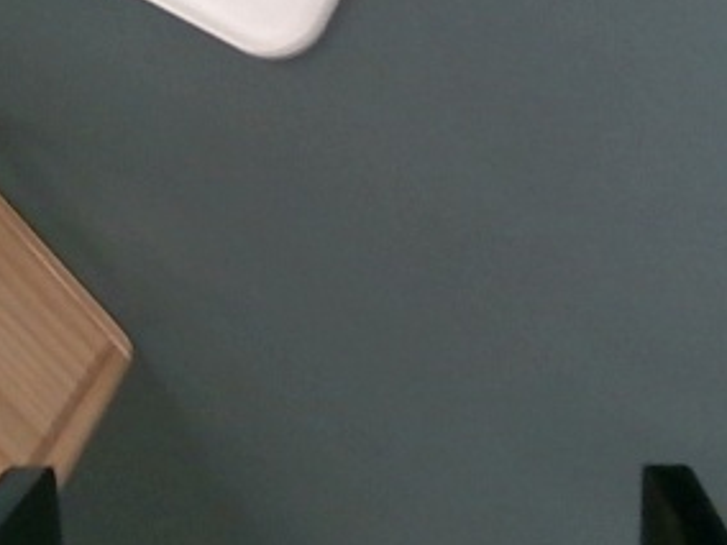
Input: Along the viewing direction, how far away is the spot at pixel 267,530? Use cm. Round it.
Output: 69 centimeters.
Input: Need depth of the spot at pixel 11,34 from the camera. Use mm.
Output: 566 millimeters.
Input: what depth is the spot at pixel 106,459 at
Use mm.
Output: 671 millimeters.
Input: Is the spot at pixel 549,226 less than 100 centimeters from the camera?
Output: Yes.
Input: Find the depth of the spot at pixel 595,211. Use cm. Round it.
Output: 60 centimeters.
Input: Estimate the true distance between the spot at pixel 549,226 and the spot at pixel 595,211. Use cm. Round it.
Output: 3 centimeters.
